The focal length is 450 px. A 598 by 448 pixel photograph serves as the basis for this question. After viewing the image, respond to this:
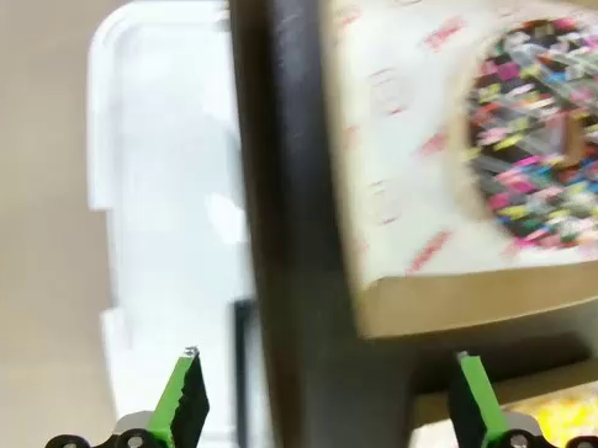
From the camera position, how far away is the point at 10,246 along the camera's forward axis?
1.296ft

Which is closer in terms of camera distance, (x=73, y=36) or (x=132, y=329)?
(x=73, y=36)

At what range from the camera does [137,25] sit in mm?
331

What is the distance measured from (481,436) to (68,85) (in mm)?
410

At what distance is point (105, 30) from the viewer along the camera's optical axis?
32.4cm

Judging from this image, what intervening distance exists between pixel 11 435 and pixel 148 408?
0.796ft

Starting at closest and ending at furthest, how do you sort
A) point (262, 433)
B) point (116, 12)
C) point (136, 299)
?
point (262, 433)
point (116, 12)
point (136, 299)

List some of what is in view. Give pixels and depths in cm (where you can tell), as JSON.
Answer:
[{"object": "white tray", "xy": [160, 206], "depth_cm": 38.8}, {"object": "sprinkled donut", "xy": [559, 133]}]

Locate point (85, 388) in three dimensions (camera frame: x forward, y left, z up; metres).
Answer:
(0.447, 0.246, -0.187)

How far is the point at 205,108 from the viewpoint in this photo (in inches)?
14.47

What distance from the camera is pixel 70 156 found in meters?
0.377

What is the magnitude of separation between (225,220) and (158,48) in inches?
6.47

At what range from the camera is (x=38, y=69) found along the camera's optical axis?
351 mm

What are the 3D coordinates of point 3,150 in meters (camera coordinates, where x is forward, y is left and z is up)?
(0.368, 0.292, 0.075)

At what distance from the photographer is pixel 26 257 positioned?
1.312 feet

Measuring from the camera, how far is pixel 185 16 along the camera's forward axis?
1.081ft

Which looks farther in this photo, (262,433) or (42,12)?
(42,12)

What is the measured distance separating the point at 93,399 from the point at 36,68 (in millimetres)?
365
